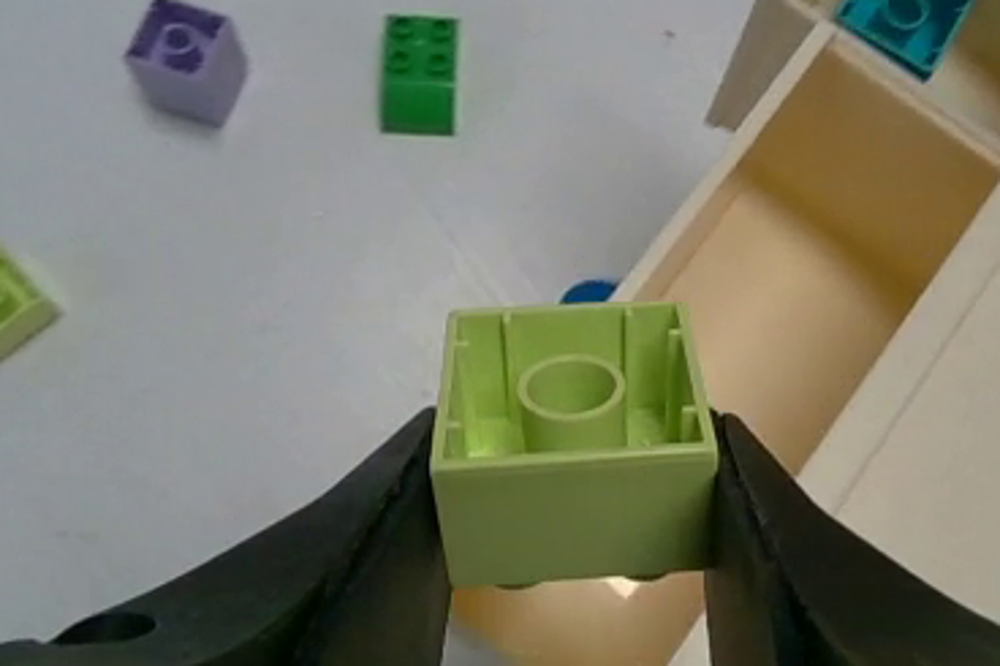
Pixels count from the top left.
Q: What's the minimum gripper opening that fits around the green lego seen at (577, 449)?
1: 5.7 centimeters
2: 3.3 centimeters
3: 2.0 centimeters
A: 2
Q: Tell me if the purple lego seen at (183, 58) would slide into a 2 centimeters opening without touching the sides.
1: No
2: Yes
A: 1
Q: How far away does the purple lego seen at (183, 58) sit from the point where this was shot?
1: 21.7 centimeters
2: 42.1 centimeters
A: 2
